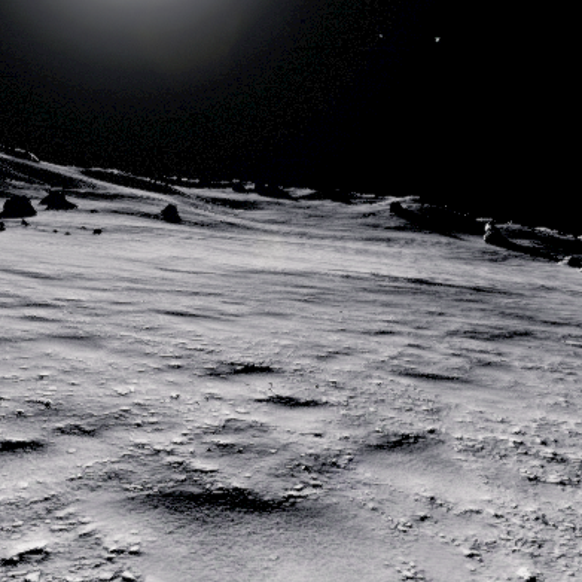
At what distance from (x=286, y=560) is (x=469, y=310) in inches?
499

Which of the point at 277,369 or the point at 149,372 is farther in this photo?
the point at 277,369

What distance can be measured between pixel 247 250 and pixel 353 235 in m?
40.9

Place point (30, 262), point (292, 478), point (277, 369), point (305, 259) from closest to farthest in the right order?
1. point (292, 478)
2. point (277, 369)
3. point (30, 262)
4. point (305, 259)

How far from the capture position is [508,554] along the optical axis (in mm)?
2386

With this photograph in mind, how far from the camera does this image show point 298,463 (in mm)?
3171

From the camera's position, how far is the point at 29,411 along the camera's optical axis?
3.50 metres

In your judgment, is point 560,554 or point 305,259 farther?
point 305,259

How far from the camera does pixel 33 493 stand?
245 cm

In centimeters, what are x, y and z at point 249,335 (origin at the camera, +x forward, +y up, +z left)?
(718, -70, 63)

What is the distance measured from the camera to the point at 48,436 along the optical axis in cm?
313

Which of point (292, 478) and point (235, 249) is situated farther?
point (235, 249)

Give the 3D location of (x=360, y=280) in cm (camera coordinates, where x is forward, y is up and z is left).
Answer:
(1791, 31, -262)

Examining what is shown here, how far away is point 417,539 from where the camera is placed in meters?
2.43

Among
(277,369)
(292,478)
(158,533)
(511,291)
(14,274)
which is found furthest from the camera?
(511,291)

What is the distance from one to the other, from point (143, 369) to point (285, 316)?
15.2 feet

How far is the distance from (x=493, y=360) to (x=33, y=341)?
21.5ft

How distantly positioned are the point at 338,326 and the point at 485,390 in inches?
140

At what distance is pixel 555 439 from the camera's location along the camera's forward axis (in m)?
4.28

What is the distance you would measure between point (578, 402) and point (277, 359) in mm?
3780

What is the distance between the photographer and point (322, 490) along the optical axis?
9.32 ft

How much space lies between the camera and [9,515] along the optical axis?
2.23 meters

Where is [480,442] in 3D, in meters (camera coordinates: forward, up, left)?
(3.99, -1.33, -1.65)
